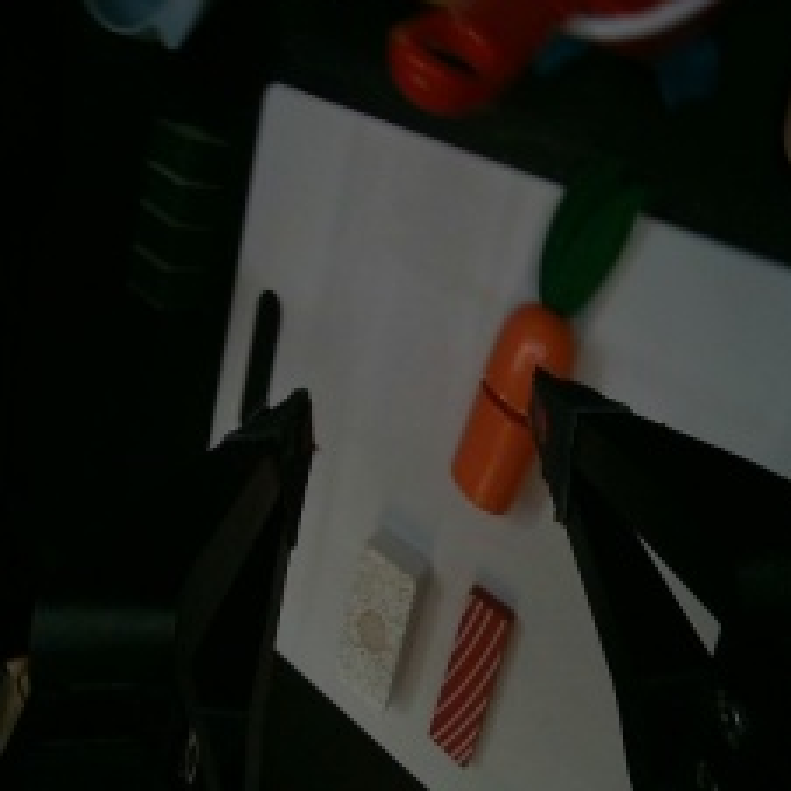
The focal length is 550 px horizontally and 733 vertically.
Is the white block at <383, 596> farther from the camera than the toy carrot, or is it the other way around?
The white block
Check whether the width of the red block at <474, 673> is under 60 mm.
Yes
